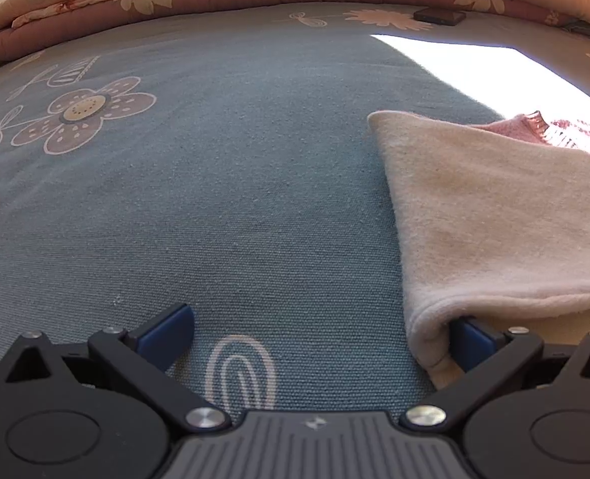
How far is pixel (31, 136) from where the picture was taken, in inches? 12.3 in, roughly.
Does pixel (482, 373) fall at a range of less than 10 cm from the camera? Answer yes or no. Yes
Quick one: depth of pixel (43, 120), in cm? Roughly 34.2 cm.
